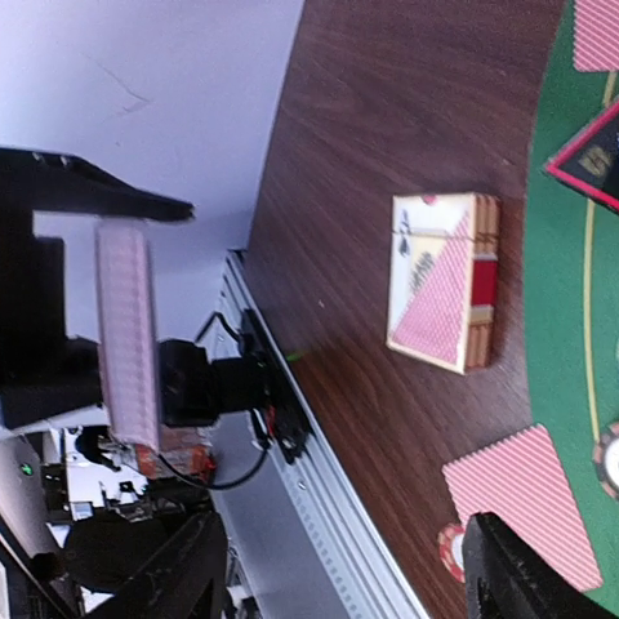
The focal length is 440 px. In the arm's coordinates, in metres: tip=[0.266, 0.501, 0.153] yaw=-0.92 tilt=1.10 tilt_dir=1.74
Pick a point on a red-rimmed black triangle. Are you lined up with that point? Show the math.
Red-rimmed black triangle: at (610, 161)
Spot straight below the gripper: (606, 434)
Offset right in the image ≈ 0.009 m
Offset up in the image ≈ 0.110 m
Image right, in the arm's axes = (cos(yaw), sin(yaw)) = (cos(-0.92), sin(-0.92)) = (0.606, -0.796)
Image up, in the arm's axes = (-sin(yaw), cos(yaw)) = (0.796, 0.606)
Move = offset right * image right + offset up * image up = 0.009 * (0.606, -0.796) + 0.110 * (0.796, 0.606) = (0.093, 0.059) m
New position = tip + move = (0.266, 0.501) + (0.093, 0.059) = (0.359, 0.560) m
Distance to move = sqrt(0.093^2 + 0.059^2) = 0.110 m
Lined up (within 0.02 m)? 0.110 >= 0.02, so no
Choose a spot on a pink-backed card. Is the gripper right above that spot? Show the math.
Pink-backed card: at (513, 477)
Spot straight below the gripper: (606, 434)
Offset right in the image ≈ -0.053 m
Offset up in the image ≈ -0.034 m
Image right, in the arm's axes = (cos(yaw), sin(yaw)) = (cos(-0.92), sin(-0.92)) = (0.606, -0.796)
Image up, in the arm's axes = (-sin(yaw), cos(yaw)) = (0.796, 0.606)
Move = offset right * image right + offset up * image up = -0.053 * (0.606, -0.796) + (-0.034) * (0.796, 0.606) = (-0.059, 0.022) m
New position = tip + move = (0.266, 0.501) + (-0.059, 0.022) = (0.207, 0.523) m
Distance to move = sqrt((-0.059)^2 + 0.022^2) = 0.063 m
Lined up (within 0.02 m)? 0.063 >= 0.02, so no
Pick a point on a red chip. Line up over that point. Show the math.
Red chip: at (450, 538)
Spot straight below the gripper: (606, 434)
Offset right in the image ≈ -0.085 m
Offset up in the image ≈ -0.077 m
Image right, in the arm's axes = (cos(yaw), sin(yaw)) = (cos(-0.92), sin(-0.92)) = (0.606, -0.796)
Image up, in the arm's axes = (-sin(yaw), cos(yaw)) = (0.796, 0.606)
Move = offset right * image right + offset up * image up = -0.085 * (0.606, -0.796) + (-0.077) * (0.796, 0.606) = (-0.113, 0.021) m
New position = tip + move = (0.266, 0.501) + (-0.113, 0.021) = (0.153, 0.522) m
Distance to move = sqrt((-0.113)^2 + 0.021^2) = 0.115 m
Lined up before the move (within 0.02 m)? 0.115 >= 0.02, so no
